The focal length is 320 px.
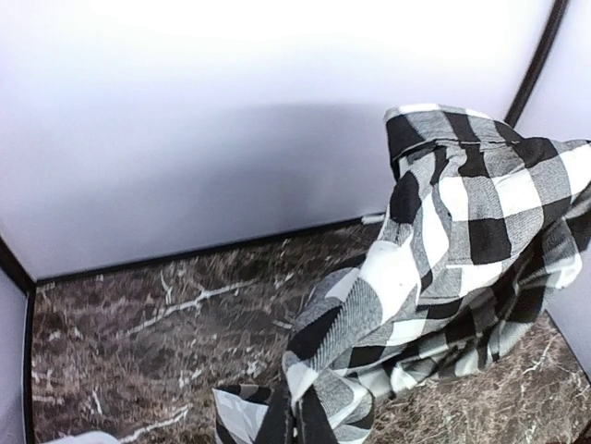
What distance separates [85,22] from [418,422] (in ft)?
2.46

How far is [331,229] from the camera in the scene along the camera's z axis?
703 millimetres

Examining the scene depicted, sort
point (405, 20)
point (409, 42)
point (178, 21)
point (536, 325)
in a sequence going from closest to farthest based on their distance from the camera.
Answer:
point (178, 21), point (405, 20), point (409, 42), point (536, 325)

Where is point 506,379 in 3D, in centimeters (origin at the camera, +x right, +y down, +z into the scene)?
(43.9, 31.3, 47.6)

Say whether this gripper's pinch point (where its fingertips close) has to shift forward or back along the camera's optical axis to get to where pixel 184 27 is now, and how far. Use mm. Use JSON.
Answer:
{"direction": "forward", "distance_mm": 242}

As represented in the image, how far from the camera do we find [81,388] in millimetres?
392

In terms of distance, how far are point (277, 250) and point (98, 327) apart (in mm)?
382

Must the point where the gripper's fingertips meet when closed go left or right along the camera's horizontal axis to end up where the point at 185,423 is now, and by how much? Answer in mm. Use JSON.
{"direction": "left", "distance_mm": 156}

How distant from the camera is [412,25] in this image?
1.413 feet

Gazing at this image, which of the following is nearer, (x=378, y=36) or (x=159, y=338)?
(x=378, y=36)

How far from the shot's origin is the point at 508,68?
563mm

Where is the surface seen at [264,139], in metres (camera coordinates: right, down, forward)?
(-0.038, -0.137, 0.509)

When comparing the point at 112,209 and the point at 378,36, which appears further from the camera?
the point at 112,209

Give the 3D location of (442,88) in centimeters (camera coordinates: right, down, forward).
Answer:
(31.6, -27.3, 55.2)

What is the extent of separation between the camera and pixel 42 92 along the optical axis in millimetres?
310

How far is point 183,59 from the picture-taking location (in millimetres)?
366

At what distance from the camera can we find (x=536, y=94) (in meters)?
0.59

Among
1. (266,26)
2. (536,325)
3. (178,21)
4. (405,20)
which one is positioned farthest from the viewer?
(536,325)

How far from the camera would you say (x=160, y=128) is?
16.77 inches

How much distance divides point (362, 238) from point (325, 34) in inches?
17.26

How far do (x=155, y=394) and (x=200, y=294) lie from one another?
199 millimetres

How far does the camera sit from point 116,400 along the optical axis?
0.39 meters

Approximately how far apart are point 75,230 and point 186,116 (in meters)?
0.30

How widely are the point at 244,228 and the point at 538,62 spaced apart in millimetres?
827

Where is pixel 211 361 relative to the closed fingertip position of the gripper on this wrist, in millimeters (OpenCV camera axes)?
(-124, 169, 378)

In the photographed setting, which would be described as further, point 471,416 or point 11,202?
point 471,416

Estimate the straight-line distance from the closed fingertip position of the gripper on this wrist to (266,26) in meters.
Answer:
0.42
